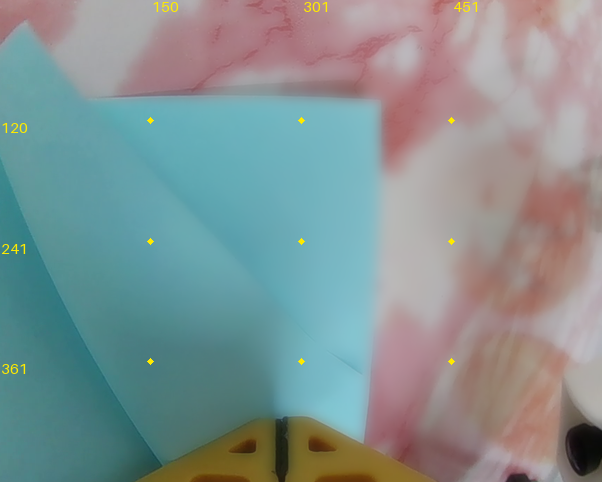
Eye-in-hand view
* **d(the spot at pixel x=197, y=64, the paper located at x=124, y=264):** 1.3 in.
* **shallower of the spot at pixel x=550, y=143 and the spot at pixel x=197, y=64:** The spot at pixel x=197, y=64.
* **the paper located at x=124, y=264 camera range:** 2.7 in.
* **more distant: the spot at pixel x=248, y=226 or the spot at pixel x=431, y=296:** The spot at pixel x=431, y=296.
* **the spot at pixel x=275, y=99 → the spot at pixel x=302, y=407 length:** 2.6 in.
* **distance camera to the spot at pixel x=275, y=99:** 3.2 in.
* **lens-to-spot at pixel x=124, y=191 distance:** 2.6 in.
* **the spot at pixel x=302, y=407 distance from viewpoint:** 4.0 in.
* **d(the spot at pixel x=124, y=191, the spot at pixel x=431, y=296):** 3.8 in.
